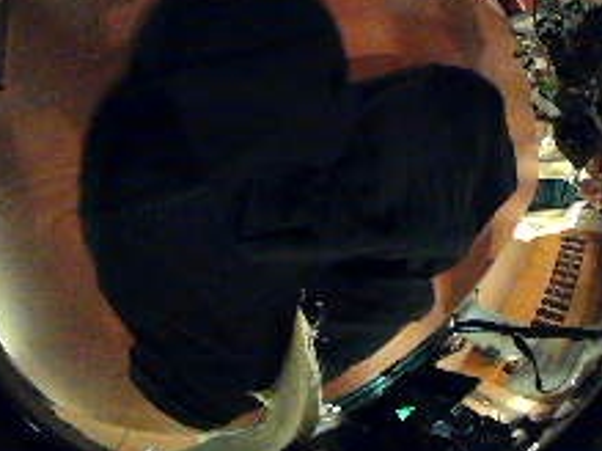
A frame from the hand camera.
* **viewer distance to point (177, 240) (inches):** 3
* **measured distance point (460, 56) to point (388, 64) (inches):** 7
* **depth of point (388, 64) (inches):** 6
